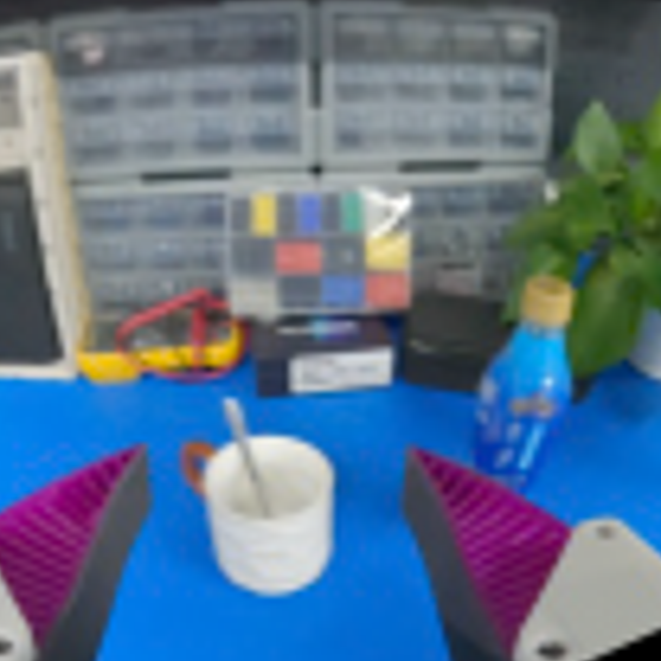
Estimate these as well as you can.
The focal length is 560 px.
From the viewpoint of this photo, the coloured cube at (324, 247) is 58 cm away.
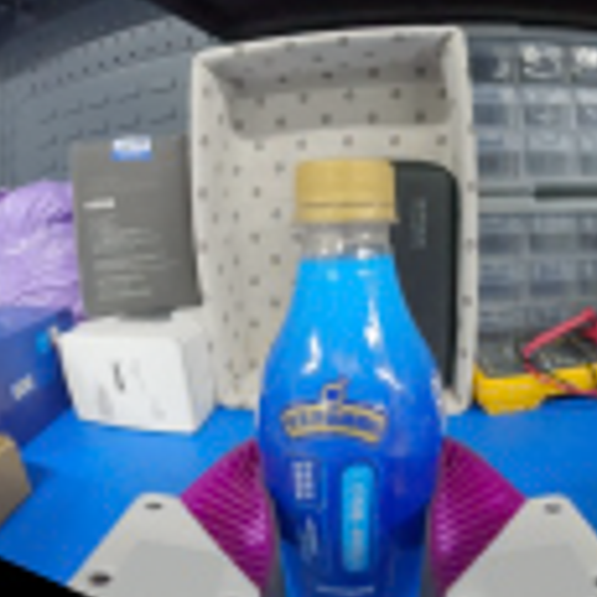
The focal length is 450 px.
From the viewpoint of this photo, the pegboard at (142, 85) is 65 cm away.
